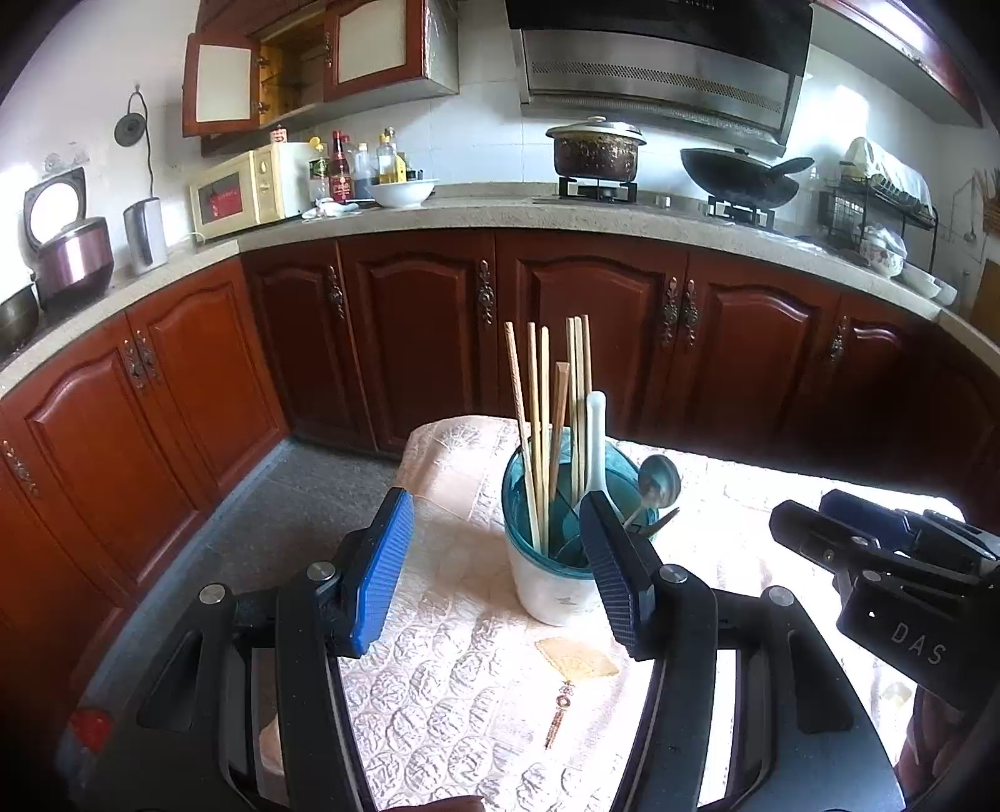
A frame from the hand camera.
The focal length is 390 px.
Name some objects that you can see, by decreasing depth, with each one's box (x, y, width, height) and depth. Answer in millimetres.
- cream microwave oven: [189, 142, 128, 97]; 954 mm
- white bowl: [371, 179, 67, 29]; 834 mm
- brown cooking pot: [546, 116, 100, 67]; 716 mm
- black wok: [681, 149, 133, 60]; 654 mm
- wooden chopstick: [548, 362, 22, 141]; 289 mm
- white spoon: [584, 391, 40, 130]; 288 mm
- metal spoon: [623, 455, 56, 73]; 257 mm

